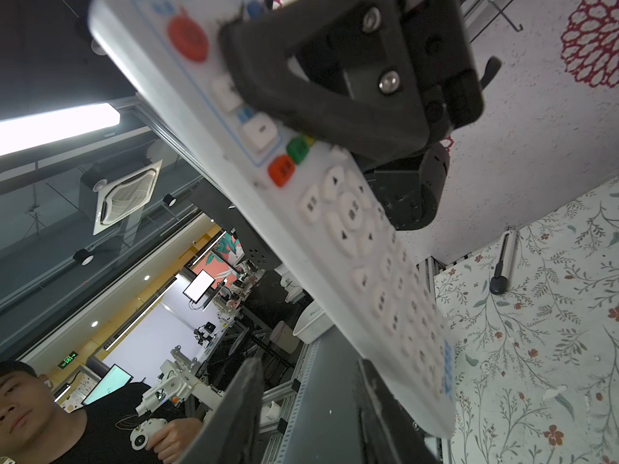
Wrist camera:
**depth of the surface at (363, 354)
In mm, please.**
90

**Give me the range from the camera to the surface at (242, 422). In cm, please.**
7.2

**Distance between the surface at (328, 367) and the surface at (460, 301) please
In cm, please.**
43.0

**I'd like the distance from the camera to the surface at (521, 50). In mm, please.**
460

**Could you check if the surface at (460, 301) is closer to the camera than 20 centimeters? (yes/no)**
No

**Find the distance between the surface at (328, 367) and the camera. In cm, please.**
78.5

